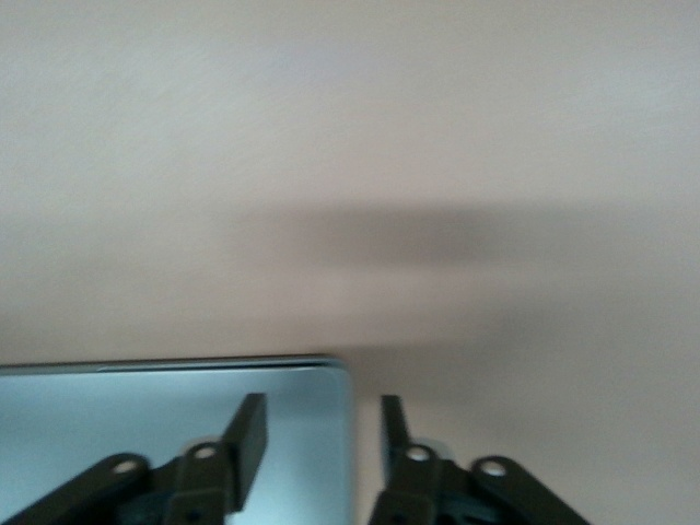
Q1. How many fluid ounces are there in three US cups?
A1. There are 24 US fluid ounces in three US cups.

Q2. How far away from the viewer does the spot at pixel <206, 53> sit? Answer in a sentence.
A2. The photo places the spot at pixel <206, 53> at a depth of 19.2 cm.

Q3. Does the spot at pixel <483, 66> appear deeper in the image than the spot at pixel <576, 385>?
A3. no

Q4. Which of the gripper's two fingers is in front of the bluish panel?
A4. The left finger is in front of the bluish panel.

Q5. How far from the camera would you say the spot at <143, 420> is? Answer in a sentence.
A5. The distance from the camera to the spot at <143, 420> is 22.2 cm.

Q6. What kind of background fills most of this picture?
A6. A plain, pale beige-grey surface with soft, blurry shadows fills most of it.

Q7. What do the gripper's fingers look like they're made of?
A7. They look like black plastic or coated metal, with shiny metal screws or pins at the joints.

